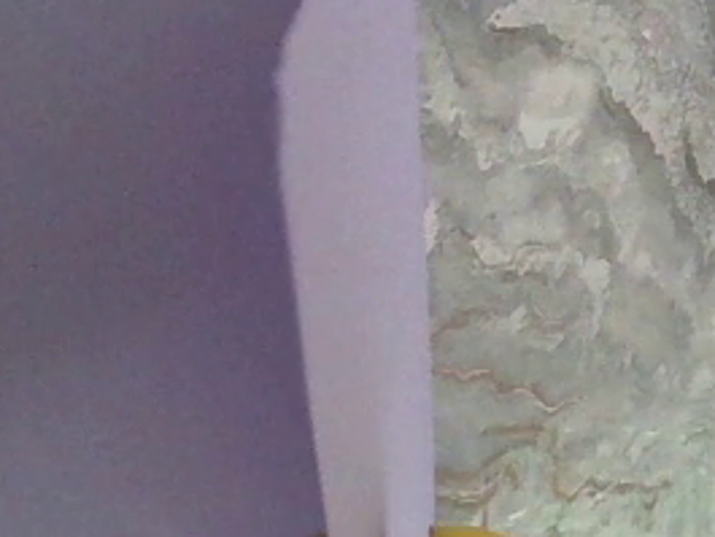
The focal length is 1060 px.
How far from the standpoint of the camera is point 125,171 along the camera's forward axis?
4.18 inches

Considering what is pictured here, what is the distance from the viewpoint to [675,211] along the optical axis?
226 mm

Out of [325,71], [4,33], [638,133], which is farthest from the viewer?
[638,133]

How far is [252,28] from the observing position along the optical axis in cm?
11.2

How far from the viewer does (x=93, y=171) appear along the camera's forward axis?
10.4 centimetres

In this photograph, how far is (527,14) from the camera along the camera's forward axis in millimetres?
161

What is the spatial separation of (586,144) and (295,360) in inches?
3.20

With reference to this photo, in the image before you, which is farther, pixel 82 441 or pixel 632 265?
pixel 632 265

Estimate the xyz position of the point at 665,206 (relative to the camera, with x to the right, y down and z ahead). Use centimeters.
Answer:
(6.5, -1.3, 22.1)

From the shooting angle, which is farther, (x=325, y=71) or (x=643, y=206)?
(x=643, y=206)

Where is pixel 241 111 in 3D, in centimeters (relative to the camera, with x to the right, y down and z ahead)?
(-1.2, -1.7, 11.3)

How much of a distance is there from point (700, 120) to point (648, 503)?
0.322 ft

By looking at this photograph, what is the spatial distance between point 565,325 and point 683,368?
2.75 inches

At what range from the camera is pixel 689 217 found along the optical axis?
23.2 centimetres

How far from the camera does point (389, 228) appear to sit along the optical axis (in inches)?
5.72

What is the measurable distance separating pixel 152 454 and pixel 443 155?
0.063 meters

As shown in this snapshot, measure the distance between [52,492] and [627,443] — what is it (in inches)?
6.31

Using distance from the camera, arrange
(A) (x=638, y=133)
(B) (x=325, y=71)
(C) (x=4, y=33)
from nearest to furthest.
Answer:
(C) (x=4, y=33)
(B) (x=325, y=71)
(A) (x=638, y=133)

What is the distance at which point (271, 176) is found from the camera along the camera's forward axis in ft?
0.385

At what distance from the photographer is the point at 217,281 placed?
4.62 inches

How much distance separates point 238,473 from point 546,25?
0.086m

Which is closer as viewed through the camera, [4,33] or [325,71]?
[4,33]

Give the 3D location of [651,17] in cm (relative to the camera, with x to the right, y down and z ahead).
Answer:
(5.5, -4.7, 19.3)
